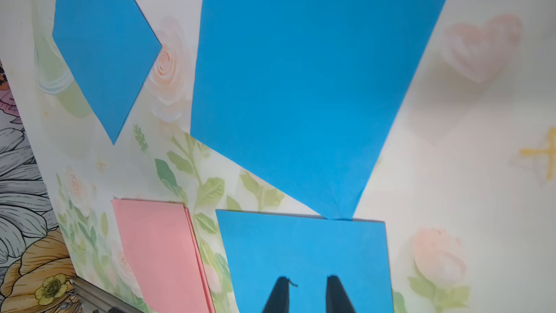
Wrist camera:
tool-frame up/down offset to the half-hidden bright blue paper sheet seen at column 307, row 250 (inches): 3.5 down
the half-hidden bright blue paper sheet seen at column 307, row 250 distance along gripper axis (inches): 3.8
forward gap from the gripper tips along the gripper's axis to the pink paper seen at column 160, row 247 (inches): 7.3
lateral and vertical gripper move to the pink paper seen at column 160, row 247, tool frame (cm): 22.2 to the left, then 18.4 down
